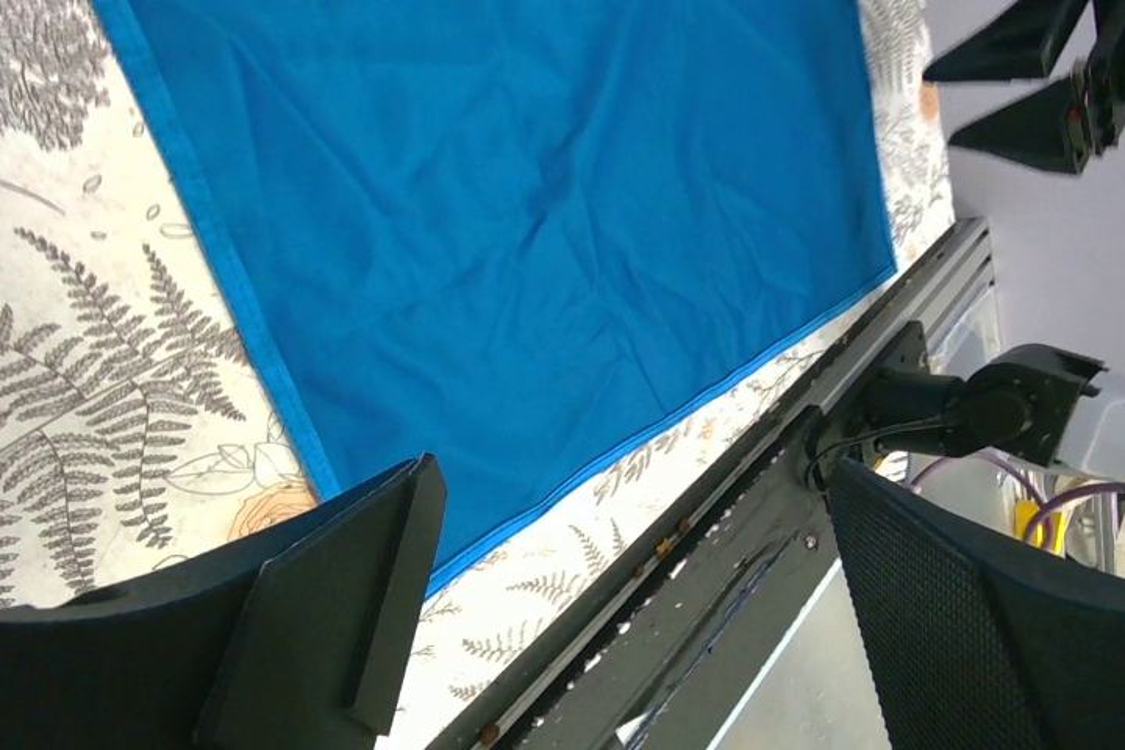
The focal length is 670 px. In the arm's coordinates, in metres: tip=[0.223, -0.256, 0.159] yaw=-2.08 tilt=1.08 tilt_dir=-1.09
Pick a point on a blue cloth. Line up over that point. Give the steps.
Blue cloth: pixel (533, 202)
Where the gripper would land: (354, 421)
Error right in the picture ≈ 0.081 m
Error up in the picture ≈ 0.093 m
Picture right, in the arm's axes = (cos(yaw), sin(yaw)) = (cos(-2.08), sin(-2.08)) = (-0.487, -0.873)
Picture up, in the arm's axes = (-sin(yaw), cos(yaw)) = (0.873, -0.487)
Move = error right × picture right + error up × picture up = 0.081 × (-0.487, -0.873) + 0.093 × (0.873, -0.487) = (0.042, -0.116) m
New position = tip + move = (0.223, -0.256) + (0.042, -0.116) = (0.265, -0.372) m
Length of the move = √(0.042² + (-0.116)²) = 0.123 m
Lined up before moving (within 0.02 m)? 0.123 ≥ 0.02, so no
